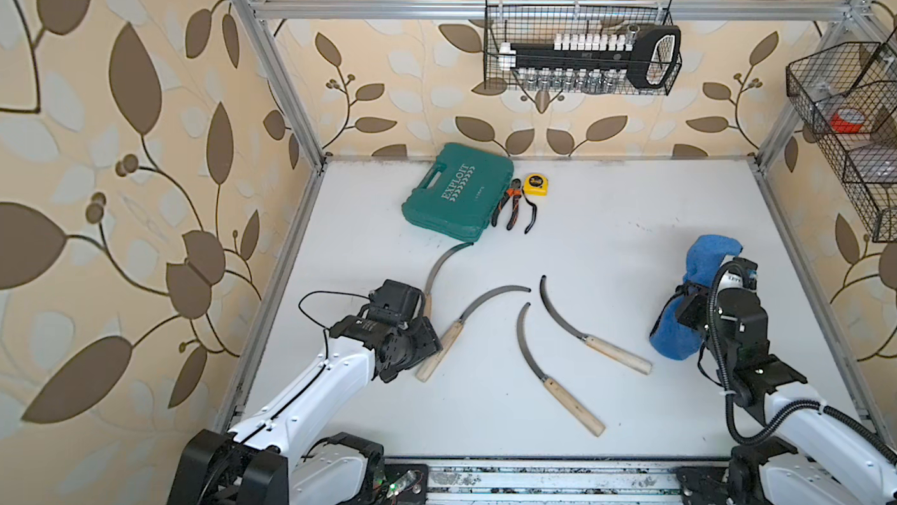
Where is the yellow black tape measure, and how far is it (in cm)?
(535, 184), 115.3 cm
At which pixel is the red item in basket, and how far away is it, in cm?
(848, 119), 82.2 cm
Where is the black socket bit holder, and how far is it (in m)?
(650, 56), 0.855 m
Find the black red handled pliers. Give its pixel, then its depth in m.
(516, 192), 1.145 m
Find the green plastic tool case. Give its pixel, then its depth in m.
(459, 193), 1.091 m
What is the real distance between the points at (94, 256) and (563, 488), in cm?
76.3
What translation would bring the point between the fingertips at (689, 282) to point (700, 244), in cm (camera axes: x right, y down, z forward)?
1.3, -7.3, -1.8
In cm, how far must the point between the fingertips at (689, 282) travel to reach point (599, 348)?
21.1
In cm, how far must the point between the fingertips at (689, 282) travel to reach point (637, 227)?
24.3
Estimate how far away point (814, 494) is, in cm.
55.9
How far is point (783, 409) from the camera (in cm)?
56.3
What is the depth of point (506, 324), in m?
0.943
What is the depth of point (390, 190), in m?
1.185
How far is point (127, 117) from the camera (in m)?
0.666
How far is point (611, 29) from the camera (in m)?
0.956
